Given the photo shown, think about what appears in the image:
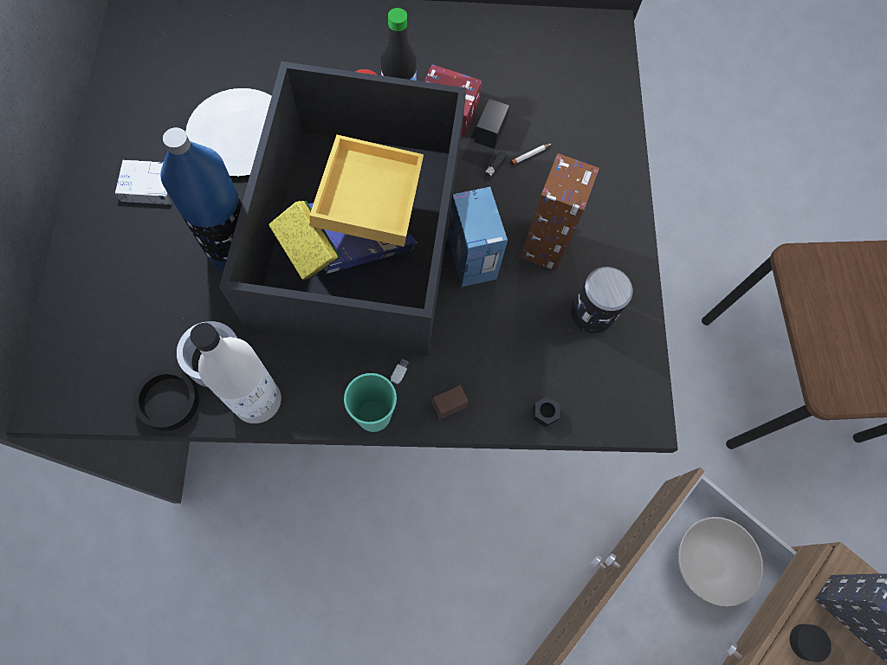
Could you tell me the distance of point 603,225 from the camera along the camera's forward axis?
122.3 centimetres

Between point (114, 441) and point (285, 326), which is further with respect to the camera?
point (114, 441)

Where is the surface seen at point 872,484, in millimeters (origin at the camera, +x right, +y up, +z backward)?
(1221, -432, -1963)

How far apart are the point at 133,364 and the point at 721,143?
202.6cm

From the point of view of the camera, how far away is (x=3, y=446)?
6.194 ft

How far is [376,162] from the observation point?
110.3 cm

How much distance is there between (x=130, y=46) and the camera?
1.310 metres

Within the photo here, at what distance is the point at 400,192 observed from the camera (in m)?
1.075

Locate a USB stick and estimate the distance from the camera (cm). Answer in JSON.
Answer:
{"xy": [399, 371], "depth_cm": 110.4}

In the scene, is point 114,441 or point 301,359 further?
point 114,441

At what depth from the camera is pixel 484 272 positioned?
1135 mm

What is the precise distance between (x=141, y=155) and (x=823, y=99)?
7.485 feet

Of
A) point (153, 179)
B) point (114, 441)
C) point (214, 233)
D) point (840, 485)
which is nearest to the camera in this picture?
point (214, 233)

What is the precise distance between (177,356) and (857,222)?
2173 mm

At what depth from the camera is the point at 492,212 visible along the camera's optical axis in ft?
3.468

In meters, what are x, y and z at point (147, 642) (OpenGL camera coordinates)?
(-0.745, -0.780, -1.739)

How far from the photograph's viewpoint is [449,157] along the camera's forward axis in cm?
105.8

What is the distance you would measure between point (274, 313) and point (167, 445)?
894 mm
